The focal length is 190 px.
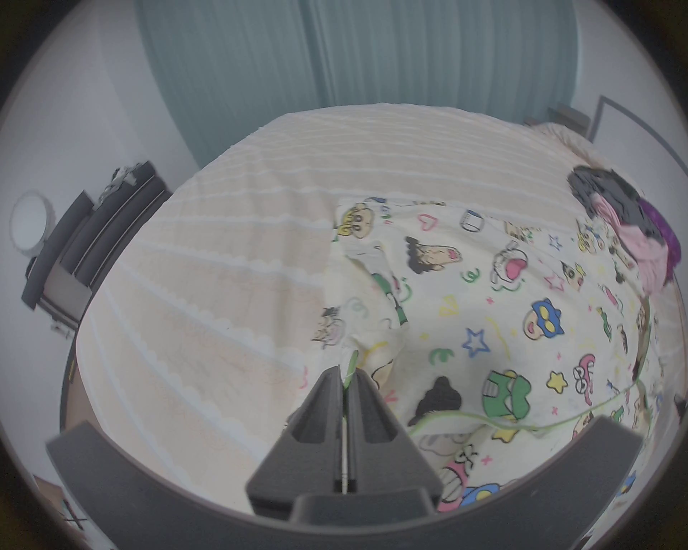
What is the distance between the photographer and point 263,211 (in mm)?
264

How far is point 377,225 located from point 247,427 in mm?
234

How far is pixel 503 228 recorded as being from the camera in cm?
16.7

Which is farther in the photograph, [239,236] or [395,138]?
[395,138]

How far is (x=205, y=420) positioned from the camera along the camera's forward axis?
0.112 m

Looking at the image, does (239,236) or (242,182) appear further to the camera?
(242,182)

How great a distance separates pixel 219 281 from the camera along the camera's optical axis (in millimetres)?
198

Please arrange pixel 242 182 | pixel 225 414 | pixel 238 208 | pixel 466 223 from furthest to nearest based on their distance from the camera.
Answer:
pixel 242 182, pixel 238 208, pixel 466 223, pixel 225 414

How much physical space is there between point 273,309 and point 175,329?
0.134 metres

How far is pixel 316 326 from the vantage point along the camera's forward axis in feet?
0.507

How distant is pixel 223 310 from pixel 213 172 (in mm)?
533

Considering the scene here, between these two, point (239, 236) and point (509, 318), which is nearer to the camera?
point (509, 318)

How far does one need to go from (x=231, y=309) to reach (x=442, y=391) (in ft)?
0.660

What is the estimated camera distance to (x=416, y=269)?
0.561ft

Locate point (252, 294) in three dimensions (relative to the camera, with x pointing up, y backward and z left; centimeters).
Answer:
(-2.0, -18.0, 9.4)

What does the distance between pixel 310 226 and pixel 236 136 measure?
1.767m

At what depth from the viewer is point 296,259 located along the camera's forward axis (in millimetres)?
199

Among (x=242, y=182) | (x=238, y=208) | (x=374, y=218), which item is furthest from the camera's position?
(x=242, y=182)

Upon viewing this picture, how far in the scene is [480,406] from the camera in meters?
0.092

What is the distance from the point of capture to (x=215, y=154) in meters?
1.404

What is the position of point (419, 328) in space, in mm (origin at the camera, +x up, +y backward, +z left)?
(-43, -140, -61)

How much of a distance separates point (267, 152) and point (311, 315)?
1.681ft

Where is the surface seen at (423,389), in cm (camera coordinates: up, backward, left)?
(-7.9, -11.0, -5.6)
